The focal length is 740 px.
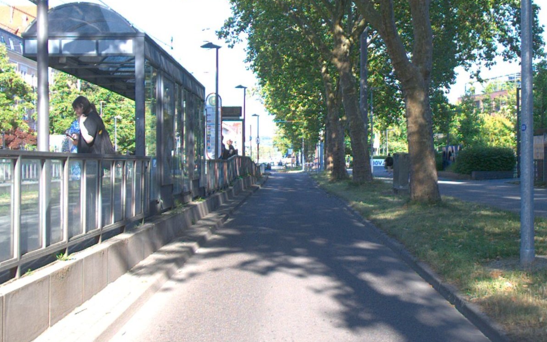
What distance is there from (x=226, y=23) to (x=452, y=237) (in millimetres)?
40065

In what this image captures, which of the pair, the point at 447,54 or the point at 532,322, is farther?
the point at 447,54

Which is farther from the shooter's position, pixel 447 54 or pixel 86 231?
pixel 447 54

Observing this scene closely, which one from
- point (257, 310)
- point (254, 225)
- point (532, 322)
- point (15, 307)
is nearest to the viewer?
point (15, 307)

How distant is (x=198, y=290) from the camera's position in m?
8.38

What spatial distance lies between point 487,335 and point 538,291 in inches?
40.9

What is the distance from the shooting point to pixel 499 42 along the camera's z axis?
1244 inches

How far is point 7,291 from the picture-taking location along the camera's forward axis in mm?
5221

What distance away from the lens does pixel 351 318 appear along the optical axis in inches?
277

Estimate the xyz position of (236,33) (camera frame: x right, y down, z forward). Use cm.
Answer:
(-254, -892, 5060)

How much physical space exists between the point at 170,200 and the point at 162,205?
2.52 feet

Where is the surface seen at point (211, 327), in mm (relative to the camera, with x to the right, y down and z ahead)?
(-552, 1328, 6637)

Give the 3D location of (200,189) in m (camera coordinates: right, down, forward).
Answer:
(-1.79, 0.43, 18.25)

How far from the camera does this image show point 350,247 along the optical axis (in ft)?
41.2

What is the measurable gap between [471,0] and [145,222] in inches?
783

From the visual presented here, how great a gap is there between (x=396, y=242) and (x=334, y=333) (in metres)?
6.33

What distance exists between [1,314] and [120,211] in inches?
169

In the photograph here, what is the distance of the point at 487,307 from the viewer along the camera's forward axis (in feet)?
23.2

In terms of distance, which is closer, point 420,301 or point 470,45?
point 420,301

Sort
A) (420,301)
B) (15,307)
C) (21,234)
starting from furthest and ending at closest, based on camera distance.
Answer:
(420,301)
(21,234)
(15,307)

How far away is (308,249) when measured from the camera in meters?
12.3

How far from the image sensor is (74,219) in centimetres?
729

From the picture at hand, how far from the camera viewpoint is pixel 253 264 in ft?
34.1
